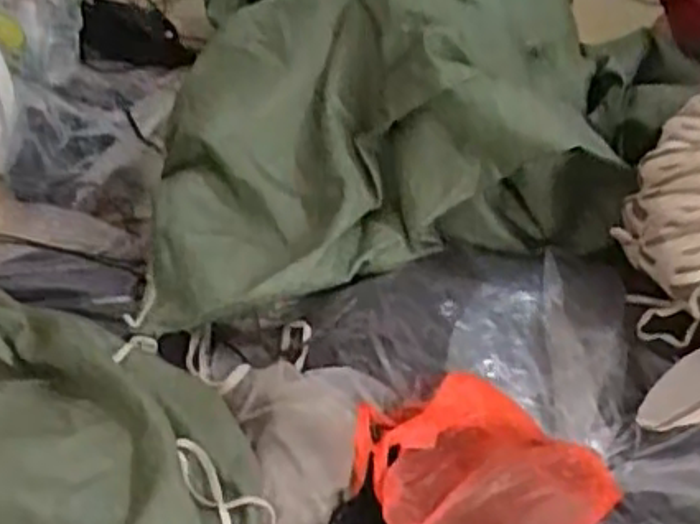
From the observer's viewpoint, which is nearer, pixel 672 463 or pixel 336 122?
pixel 672 463

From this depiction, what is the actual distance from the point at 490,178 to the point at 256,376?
41.6cm

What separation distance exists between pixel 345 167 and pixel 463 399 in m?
0.376

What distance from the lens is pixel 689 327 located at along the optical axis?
1034 millimetres

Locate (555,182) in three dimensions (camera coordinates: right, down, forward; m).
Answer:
(0.290, -0.113, 1.277)

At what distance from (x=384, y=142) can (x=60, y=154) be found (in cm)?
57.6

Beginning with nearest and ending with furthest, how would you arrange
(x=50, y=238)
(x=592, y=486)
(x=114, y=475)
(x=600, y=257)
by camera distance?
(x=114, y=475) → (x=592, y=486) → (x=50, y=238) → (x=600, y=257)

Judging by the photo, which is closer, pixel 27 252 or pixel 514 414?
pixel 514 414

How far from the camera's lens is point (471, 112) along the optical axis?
1253 millimetres

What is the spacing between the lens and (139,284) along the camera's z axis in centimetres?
115.6

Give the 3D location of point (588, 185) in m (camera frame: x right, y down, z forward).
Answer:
(0.339, -0.109, 1.283)

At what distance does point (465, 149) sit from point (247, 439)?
0.604 m

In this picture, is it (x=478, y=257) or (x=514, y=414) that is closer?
(x=514, y=414)

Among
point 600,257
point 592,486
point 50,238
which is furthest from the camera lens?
point 600,257

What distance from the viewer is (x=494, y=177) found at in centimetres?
118.4

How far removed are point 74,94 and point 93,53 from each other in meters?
0.263

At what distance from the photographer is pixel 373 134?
1220 mm

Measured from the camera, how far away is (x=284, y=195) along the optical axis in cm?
129.4

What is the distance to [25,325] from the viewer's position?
1.000m

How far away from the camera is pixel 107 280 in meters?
1.139

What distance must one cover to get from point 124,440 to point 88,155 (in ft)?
2.503

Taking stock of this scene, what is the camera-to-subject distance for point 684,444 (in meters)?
0.959

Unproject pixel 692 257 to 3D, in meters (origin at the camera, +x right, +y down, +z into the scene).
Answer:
(0.357, -0.005, 0.931)
